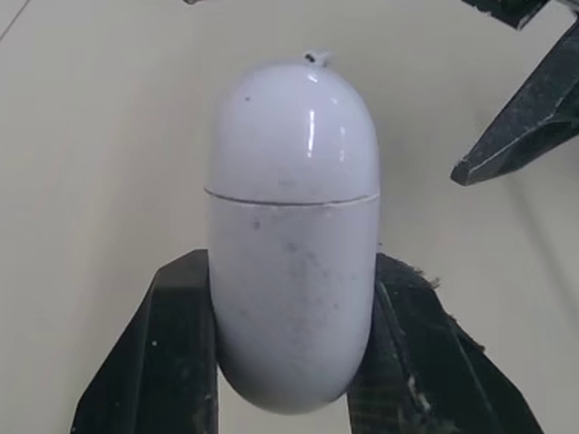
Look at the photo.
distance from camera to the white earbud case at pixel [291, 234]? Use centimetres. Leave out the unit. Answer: 6.6
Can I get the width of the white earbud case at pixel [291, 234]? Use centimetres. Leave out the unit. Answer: 2.0
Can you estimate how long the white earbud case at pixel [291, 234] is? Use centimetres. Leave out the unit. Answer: 4.3
